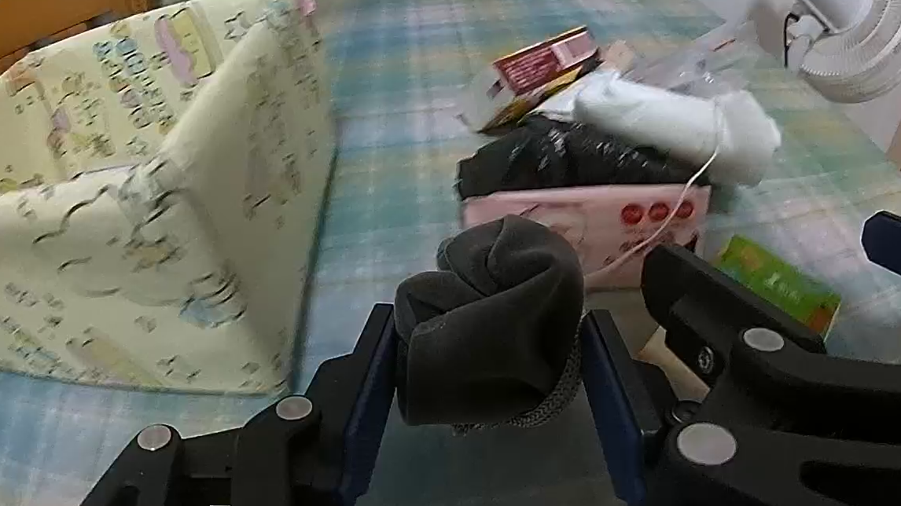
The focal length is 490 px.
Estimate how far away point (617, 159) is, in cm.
18.0
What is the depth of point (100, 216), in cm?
8.8
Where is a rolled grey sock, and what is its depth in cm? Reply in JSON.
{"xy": [490, 312], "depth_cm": 10.5}
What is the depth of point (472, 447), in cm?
14.0
